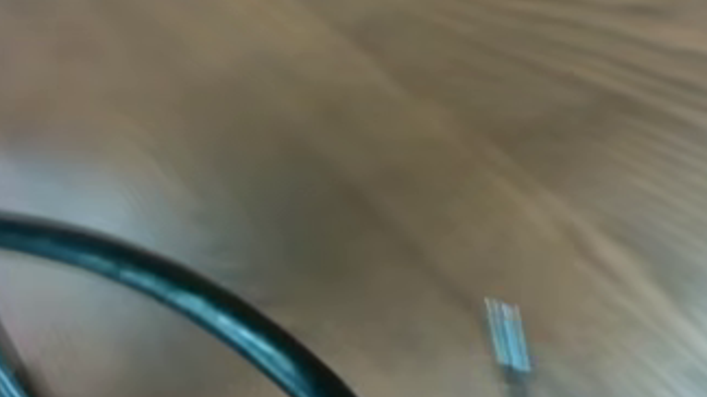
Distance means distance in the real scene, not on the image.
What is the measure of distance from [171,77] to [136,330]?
207 millimetres

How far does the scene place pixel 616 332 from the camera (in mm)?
346

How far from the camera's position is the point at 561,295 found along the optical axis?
36.8cm

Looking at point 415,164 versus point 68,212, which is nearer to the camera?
point 415,164

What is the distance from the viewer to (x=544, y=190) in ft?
1.28

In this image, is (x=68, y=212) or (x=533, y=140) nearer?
(x=533, y=140)

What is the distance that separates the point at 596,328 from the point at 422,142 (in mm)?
160

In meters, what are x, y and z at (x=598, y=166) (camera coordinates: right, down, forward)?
(0.135, -0.017, 0.376)

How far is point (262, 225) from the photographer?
1.644 ft

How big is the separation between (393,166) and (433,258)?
2.71 inches

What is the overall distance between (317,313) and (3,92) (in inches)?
18.46

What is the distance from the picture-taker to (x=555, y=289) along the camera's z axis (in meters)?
0.37

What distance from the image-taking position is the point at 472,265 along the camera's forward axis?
15.83 inches

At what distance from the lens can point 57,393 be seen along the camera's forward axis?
0.57m

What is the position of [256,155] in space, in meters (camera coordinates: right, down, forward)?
(-0.068, -0.030, 0.523)

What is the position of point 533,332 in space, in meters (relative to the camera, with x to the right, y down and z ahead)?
(0.097, 0.072, 0.370)

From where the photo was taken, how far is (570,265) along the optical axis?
1.212 ft

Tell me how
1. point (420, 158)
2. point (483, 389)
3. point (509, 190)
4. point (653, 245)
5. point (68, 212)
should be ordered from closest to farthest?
point (653, 245)
point (483, 389)
point (509, 190)
point (420, 158)
point (68, 212)

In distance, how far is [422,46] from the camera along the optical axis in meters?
0.47

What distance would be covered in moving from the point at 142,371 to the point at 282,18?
281 millimetres

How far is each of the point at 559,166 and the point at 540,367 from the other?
112mm

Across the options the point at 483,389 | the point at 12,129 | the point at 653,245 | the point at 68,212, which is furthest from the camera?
the point at 12,129

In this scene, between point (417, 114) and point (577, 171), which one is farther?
point (417, 114)
